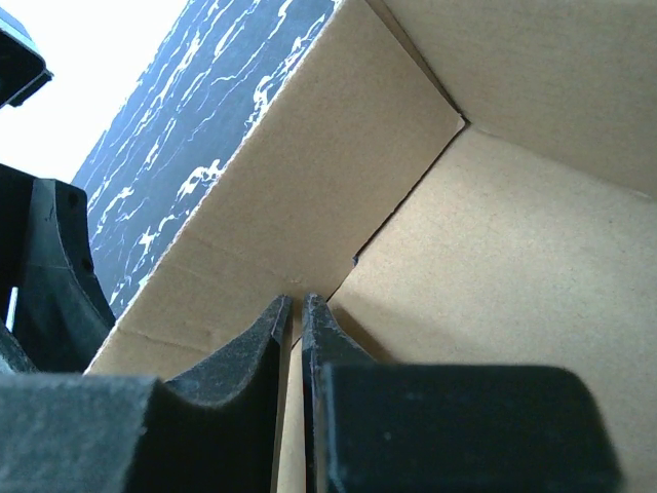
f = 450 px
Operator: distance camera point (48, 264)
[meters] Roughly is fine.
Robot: It's about 0.18 meters away.
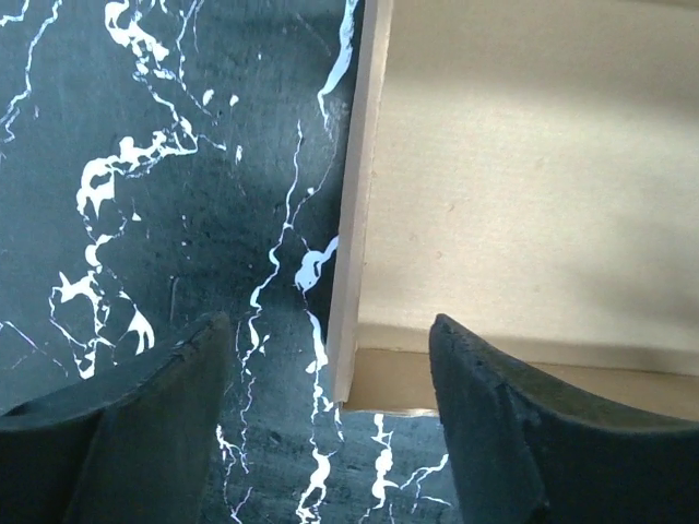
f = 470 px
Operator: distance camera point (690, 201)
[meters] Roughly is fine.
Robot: It's about 0.24 meters away.
